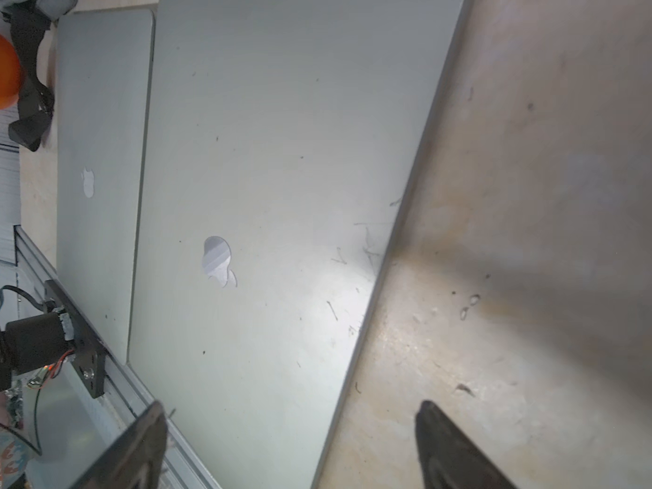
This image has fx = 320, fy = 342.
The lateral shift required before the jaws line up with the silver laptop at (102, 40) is 0.177 m to the left.
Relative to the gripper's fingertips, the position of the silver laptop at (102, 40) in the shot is higher.
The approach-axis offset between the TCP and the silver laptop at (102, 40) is 0.264 m.
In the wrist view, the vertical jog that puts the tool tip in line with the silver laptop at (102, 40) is 0.099 m up.
